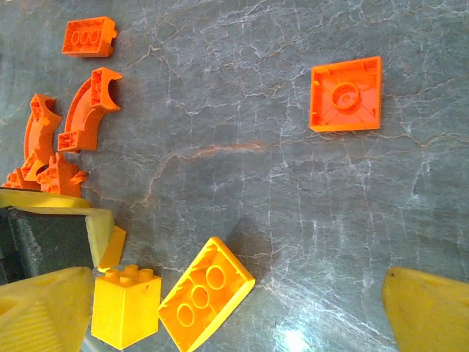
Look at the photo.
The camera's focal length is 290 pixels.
Question: If the hand sits mid-frame, which side of it, left or right, has more room to spare because of the orange square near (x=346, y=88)?
Answer: left

Question: Which direction, right or left in the image, do you nudge the yellow brick near (x=126, y=304) to move it nearer the orange square?
Answer: right

Question: If I push the yellow brick near (x=126, y=304) from its left side, will it move away from the centre or toward the centre of the photo?
Answer: toward the centre

Question: If you slide a card upward over the picture from the bottom, which of the yellow brick near (x=126, y=304) or the orange square disappears later?
Answer: the orange square

